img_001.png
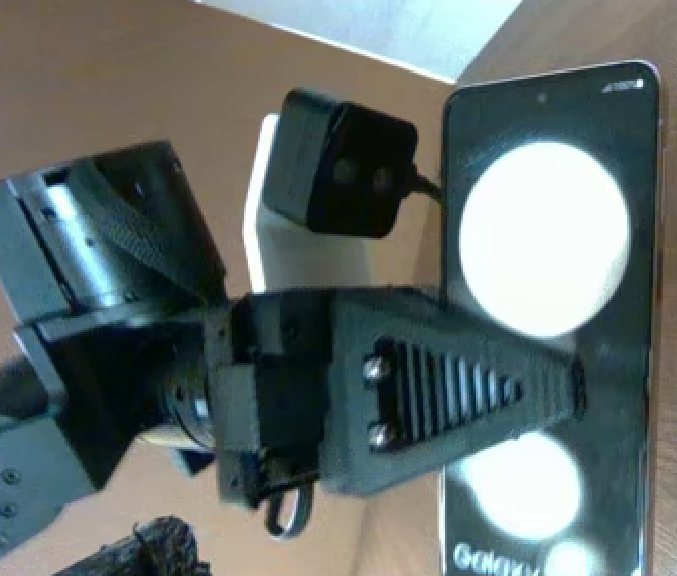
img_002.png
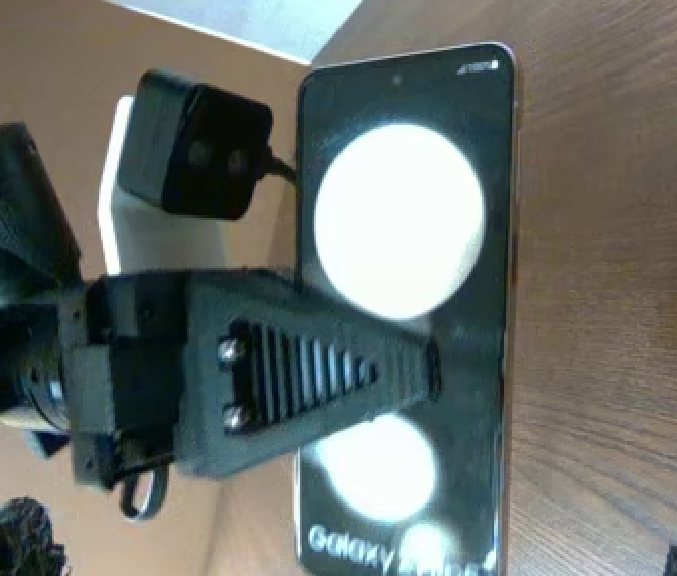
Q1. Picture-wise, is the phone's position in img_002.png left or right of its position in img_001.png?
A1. Left.

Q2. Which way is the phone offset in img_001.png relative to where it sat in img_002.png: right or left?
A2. Right.

